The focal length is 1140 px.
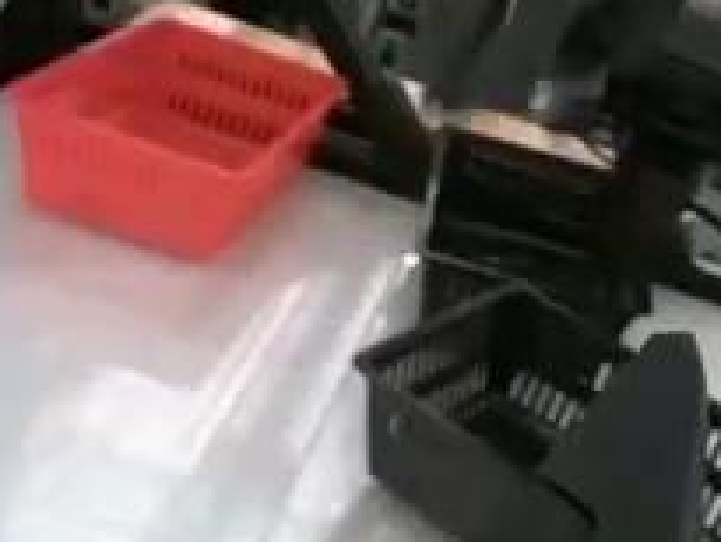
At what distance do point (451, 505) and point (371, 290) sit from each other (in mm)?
162

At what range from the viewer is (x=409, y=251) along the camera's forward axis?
0.605 metres

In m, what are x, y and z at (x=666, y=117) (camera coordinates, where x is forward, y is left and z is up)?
(0.621, -0.170, 0.085)

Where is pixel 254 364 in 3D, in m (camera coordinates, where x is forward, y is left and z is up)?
(0.498, 0.040, -0.038)

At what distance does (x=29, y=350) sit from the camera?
0.480 m

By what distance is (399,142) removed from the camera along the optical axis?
2.160 ft

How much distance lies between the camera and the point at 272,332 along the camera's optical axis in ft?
1.705

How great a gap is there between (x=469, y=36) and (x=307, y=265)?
1.078 feet

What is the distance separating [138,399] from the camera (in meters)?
0.465

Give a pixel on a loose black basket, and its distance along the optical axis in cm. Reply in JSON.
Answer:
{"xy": [518, 392], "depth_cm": 49.8}

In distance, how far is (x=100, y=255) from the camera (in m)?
0.544

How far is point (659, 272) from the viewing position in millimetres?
636

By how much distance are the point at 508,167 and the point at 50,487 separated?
32.5 centimetres

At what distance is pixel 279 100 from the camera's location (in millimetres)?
645

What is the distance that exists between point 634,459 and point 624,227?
0.574m
